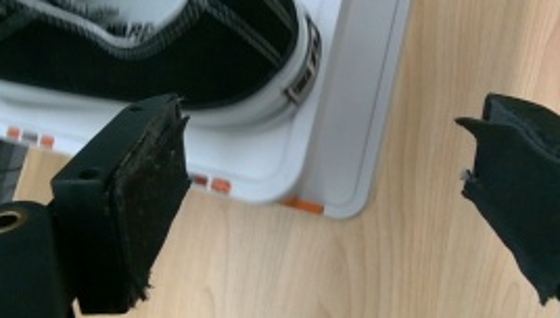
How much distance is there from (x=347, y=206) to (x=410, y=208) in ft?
0.155

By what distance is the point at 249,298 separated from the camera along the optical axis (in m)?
0.371

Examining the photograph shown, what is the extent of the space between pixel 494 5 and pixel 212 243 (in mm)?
296

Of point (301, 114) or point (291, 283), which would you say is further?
point (291, 283)

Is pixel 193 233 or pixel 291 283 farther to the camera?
pixel 193 233

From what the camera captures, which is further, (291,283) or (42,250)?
(291,283)

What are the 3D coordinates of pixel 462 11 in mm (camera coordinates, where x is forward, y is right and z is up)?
(344, 144, 116)

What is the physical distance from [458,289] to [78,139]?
268 millimetres

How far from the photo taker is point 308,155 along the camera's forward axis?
0.194 meters

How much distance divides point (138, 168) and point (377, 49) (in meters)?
0.305

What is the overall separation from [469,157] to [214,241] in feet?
0.702

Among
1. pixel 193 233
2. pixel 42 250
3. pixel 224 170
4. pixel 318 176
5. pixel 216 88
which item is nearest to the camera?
pixel 42 250

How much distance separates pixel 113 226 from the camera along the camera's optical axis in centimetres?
7.6

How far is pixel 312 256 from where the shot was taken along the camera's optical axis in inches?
14.10

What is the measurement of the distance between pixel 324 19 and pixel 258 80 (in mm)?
46

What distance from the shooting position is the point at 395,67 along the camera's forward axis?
351 millimetres

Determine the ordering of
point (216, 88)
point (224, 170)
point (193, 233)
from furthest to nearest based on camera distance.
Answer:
point (193, 233) > point (224, 170) > point (216, 88)

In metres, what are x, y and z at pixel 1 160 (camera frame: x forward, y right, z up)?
(1.456, -0.877, -0.002)

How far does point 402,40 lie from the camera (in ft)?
1.152

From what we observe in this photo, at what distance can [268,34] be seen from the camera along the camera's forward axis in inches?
7.00

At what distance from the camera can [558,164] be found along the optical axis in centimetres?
7.8

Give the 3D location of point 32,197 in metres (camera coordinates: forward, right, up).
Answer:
(0.453, -0.241, -0.037)

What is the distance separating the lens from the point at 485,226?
32.1 cm
